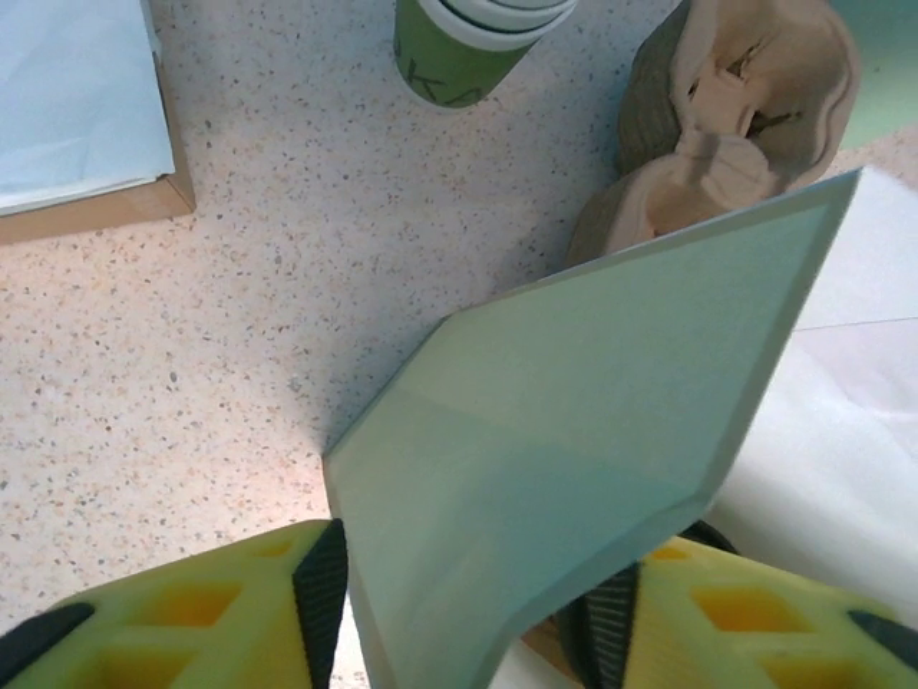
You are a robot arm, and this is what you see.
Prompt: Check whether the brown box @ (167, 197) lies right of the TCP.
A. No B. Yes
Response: A

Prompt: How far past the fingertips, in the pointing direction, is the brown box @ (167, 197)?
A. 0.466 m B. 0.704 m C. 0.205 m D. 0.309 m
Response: C

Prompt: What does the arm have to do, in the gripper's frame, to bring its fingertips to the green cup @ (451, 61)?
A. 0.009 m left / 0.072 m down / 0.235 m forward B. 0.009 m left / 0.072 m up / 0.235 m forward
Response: B

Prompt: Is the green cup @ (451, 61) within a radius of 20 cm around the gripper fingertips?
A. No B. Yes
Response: A

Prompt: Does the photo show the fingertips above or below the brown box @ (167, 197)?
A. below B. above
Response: A

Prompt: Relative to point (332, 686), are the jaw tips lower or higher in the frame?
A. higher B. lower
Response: A

